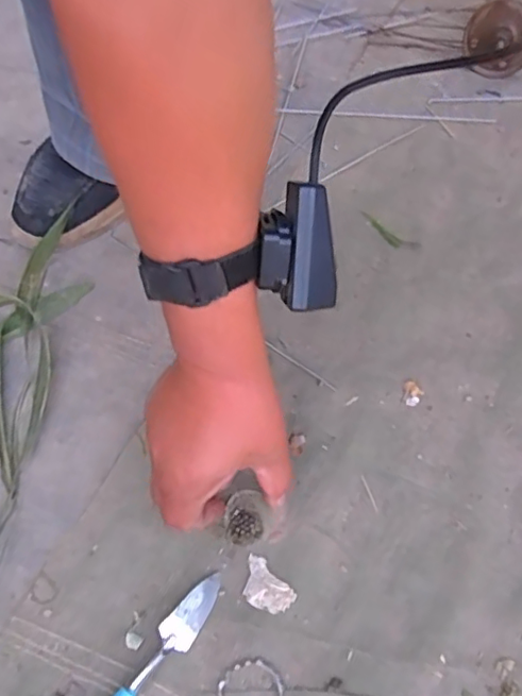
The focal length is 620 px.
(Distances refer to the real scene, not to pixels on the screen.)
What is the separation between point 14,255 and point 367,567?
1.390ft

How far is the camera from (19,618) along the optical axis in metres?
0.405

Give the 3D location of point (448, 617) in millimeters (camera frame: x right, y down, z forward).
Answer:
(126, 182, 401)

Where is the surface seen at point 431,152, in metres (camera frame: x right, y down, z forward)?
(0.189, -0.216, 0.691)

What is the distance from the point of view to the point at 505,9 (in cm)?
75.2

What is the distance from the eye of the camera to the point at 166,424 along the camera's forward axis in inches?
15.31

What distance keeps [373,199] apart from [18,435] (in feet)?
1.342

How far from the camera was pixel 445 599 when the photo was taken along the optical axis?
0.409 m

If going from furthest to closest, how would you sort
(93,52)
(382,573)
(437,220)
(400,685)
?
(437,220)
(382,573)
(400,685)
(93,52)

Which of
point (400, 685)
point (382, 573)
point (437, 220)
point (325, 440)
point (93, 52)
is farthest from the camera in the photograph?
point (437, 220)

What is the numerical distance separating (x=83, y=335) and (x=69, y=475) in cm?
13.0

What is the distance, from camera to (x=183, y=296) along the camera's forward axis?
1.097ft

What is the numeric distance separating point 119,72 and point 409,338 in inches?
14.05

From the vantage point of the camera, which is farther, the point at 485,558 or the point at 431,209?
the point at 431,209

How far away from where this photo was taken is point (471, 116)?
28.70 inches

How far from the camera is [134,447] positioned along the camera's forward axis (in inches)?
19.03

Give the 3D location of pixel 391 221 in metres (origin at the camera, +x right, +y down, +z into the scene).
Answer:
(0.132, -0.127, 0.625)

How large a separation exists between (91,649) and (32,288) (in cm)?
31.4

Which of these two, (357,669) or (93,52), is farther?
(357,669)

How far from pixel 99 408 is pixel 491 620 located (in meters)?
0.332

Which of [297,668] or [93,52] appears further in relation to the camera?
[297,668]

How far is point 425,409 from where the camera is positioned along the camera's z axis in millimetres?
505

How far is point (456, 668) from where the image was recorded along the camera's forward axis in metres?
0.386
